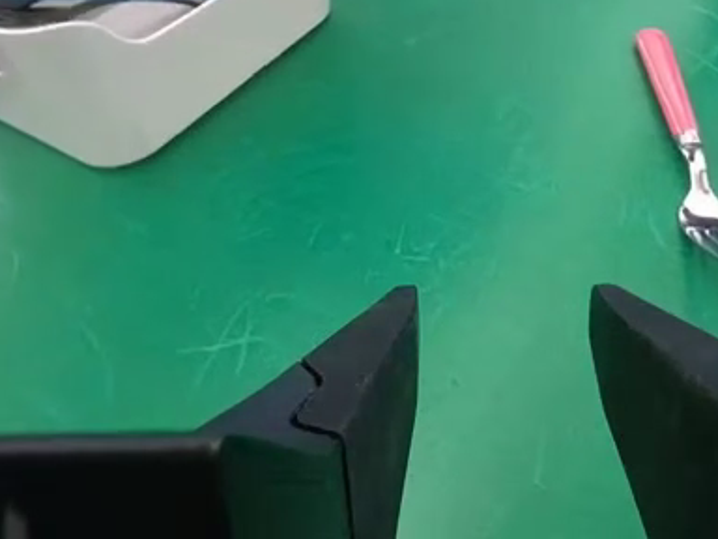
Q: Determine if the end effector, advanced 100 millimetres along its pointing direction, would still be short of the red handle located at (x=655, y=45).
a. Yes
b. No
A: a. Yes
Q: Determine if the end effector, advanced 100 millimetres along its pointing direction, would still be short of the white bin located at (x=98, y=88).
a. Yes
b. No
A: a. Yes
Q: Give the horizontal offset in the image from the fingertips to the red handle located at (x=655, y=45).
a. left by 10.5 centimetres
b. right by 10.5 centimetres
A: b. right by 10.5 centimetres
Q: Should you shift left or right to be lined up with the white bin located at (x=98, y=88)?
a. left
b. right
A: a. left
